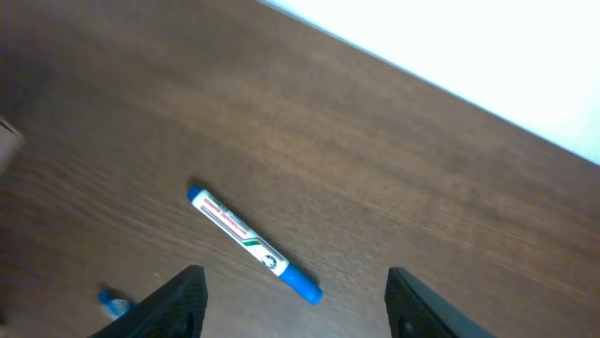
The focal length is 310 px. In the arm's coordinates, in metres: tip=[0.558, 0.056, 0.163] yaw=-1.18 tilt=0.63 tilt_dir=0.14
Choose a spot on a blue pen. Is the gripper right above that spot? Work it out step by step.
Blue pen: pixel (202, 200)
Spot straight below the gripper: (263, 245)
Error right in the image ≈ -0.050 m
Error up in the image ≈ 0.036 m
Image right, in the arm's axes = (cos(yaw), sin(yaw)) = (cos(-1.18), sin(-1.18)) = (0.381, -0.925)
Image up, in the arm's axes = (-sin(yaw), cos(yaw)) = (0.925, 0.381)
Move = error right × image right + error up × image up = -0.050 × (0.381, -0.925) + 0.036 × (0.925, 0.381) = (0.014, 0.060) m
New position = tip + move = (0.558, 0.056) + (0.014, 0.060) = (0.572, 0.116) m
Distance to move = √(0.014² + 0.060²) = 0.062 m
Lined up (within 0.02 m)? 0.062 ≥ 0.02, so no
